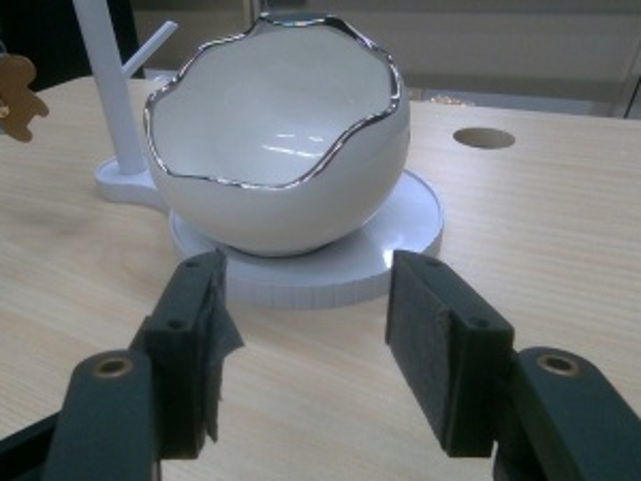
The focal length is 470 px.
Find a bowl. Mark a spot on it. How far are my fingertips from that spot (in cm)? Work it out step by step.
Where the fingertips would meet: at (302, 283), depth ≈ 11.2 cm
Bowl: at (278, 114), depth ≈ 28.2 cm
Ahead = object depth − fingertip depth = 28.2 − 11.2 = 17.0 cm
Right of the fingertips ≈ -0.1 cm
Down from the fingertips ≈ -9.3 cm
Straight-line distance = √(ahead² + right² + down²) = √(17.0² + (-0.1)² + (-9.3)²) = 19.4 cm
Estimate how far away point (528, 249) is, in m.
0.265
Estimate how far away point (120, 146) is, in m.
0.333
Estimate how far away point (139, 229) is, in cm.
30.6
